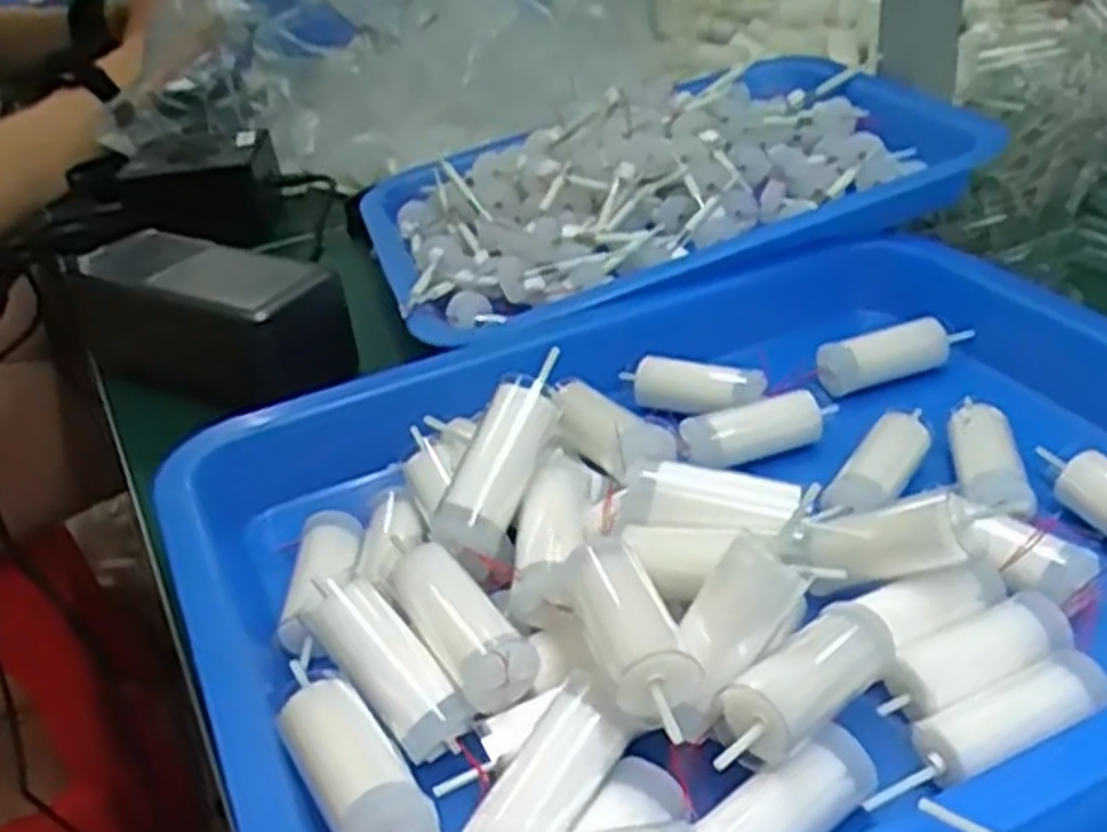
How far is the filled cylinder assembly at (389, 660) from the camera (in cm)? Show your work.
Edges: (321, 581), (450, 744)
Real size ≈ 5.4 cm
Size in the image = √((450 − 321)² + (744 − 581)²) = 208 px
Focal length ≈ 1070 px
Depth = focal length × real size / size in the image = 1070 × 5.4 / 208 = 27.8 cm
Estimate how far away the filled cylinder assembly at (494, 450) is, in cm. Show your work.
Edges: (557, 347), (457, 550)
Real size ≈ 6.6 cm
Size in the image = √((557 − 457)² + (550 − 347)²) = 226 px
Depth = focal length × real size / size in the image = 1070 × 6.6 / 226 = 31.2 cm
